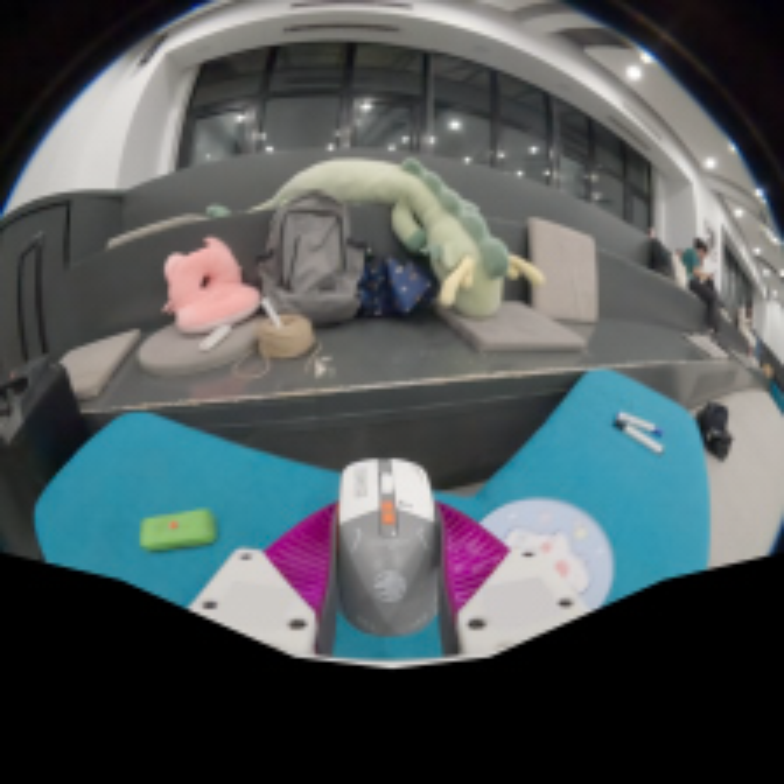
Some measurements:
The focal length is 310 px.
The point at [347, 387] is 0.0 centimeters above the table.
